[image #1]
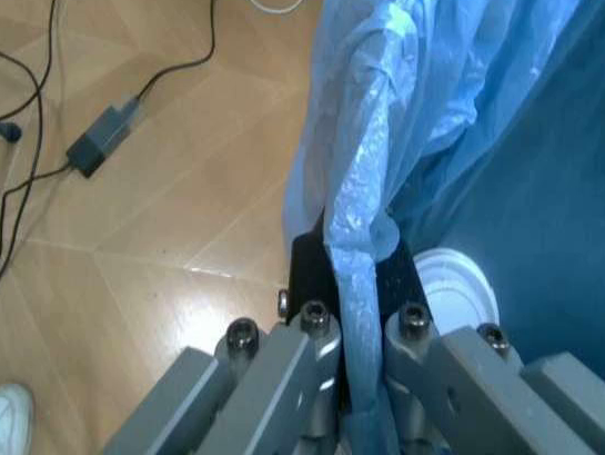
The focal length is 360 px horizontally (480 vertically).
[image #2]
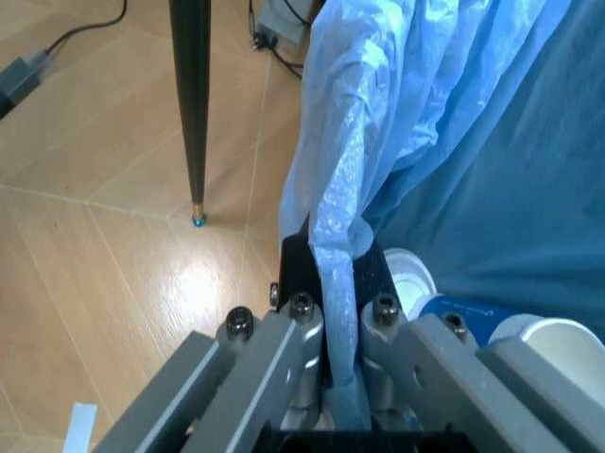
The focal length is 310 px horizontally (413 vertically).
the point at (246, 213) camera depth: 787 mm
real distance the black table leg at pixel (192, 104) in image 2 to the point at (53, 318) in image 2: 551 mm
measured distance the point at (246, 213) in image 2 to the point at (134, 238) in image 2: 271 mm
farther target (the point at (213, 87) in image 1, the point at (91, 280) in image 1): the point at (213, 87) in image 1
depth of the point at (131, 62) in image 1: 878 mm
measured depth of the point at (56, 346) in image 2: 666 mm
